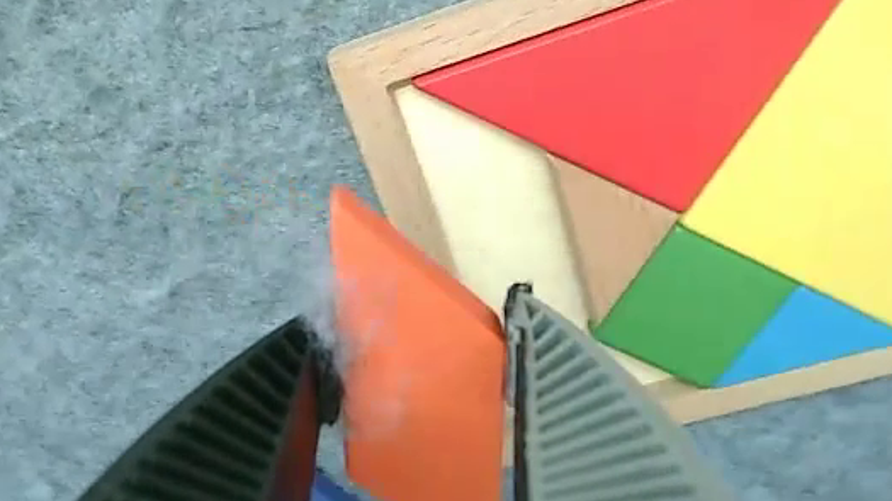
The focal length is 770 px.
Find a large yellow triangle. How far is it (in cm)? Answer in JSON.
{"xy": [807, 197], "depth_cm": 16.8}
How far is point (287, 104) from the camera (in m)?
0.171
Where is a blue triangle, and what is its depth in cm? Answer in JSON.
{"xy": [811, 330], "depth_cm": 18.3}
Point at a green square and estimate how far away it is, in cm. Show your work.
Pixel: (697, 303)
Edge pixels: (651, 362), (737, 253)
Apparent size = √((737 - 651)² + (362 - 253)²) = 139 px
Real size ≈ 3.4 cm
Distance = focal length · real size / apparent size = 770 · 3.4 / 139 = 18.8 cm
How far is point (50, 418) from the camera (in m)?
0.211
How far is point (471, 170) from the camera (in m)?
0.173
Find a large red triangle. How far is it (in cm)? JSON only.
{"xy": [641, 92], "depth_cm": 15.8}
